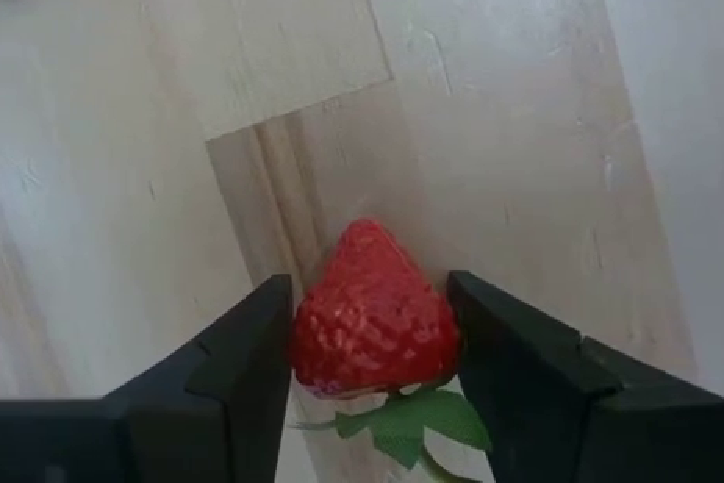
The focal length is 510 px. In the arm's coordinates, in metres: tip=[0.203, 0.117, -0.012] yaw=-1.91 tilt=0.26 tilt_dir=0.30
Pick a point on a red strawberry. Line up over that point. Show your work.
Red strawberry: pixel (371, 316)
Where the gripper would land: (372, 291)
Gap right in the picture ≈ 0.001 m
Gap up in the picture ≈ 0.000 m
Picture right, in the arm's axes = (cos(yaw), sin(yaw)) = (cos(-1.91), sin(-1.91)) = (-0.333, -0.943)
Picture up, in the arm's axes = (-sin(yaw), cos(yaw)) = (0.943, -0.333)
Move = gap right × picture right + gap up × picture up = 0.001 × (-0.333, -0.943) + 0.000 × (0.943, -0.333) = (0.000, -0.001) m
New position = tip + move = (0.203, 0.117) + (0.000, -0.001) = (0.203, 0.116) m
Distance to move = √(0.000² + (-0.001)²) = 0.001 m
Lined up already (within 0.02 m)? 0.001 < 0.02, so yes
